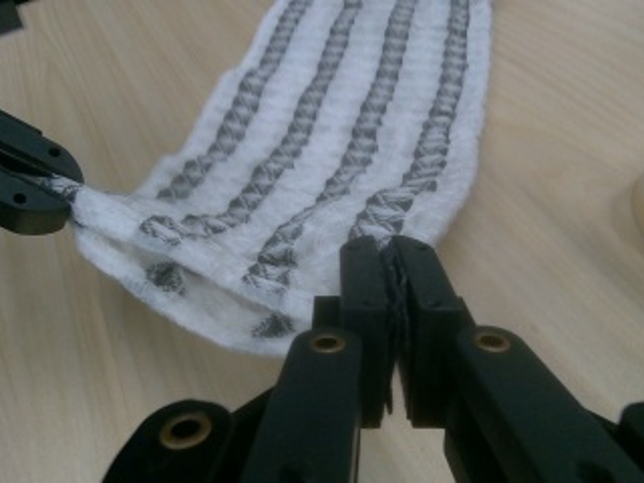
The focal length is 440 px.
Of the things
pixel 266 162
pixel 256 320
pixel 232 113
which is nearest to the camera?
pixel 256 320

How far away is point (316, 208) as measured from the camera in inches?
7.10

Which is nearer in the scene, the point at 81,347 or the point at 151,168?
the point at 81,347

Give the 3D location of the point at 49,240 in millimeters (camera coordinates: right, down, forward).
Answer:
(-122, 0, 201)

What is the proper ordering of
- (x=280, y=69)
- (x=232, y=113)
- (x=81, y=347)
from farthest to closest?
(x=280, y=69) → (x=232, y=113) → (x=81, y=347)

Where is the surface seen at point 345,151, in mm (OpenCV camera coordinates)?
(11, -42, 204)

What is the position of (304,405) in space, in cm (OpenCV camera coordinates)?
(-0.2, 2.0, 5.5)

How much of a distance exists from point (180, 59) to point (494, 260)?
21.5 cm

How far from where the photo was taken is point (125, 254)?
12.1 centimetres

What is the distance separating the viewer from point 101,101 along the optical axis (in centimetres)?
25.1

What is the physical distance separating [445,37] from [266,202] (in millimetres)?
150

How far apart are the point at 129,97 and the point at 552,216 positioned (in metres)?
0.23

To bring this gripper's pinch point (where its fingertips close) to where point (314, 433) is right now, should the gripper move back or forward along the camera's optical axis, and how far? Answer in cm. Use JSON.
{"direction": "back", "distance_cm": 6.2}

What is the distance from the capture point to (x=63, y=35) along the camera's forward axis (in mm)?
295

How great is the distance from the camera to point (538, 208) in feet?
0.58

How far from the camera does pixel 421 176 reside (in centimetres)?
18.9

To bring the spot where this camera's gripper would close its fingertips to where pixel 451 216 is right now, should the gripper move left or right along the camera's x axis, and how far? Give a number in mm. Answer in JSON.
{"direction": "right", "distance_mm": 39}

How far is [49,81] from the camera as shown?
0.882 feet

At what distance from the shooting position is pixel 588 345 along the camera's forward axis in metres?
0.15

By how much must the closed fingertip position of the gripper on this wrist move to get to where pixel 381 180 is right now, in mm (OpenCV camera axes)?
(12, -33, 79)

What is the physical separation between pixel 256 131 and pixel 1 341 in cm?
13.8

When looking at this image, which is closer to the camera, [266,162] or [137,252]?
[137,252]

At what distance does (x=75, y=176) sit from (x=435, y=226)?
124 mm

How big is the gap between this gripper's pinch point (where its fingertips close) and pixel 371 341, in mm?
40

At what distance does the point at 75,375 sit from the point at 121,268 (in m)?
0.07

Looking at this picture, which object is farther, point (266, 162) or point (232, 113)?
point (232, 113)

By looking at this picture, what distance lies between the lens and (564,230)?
0.17m
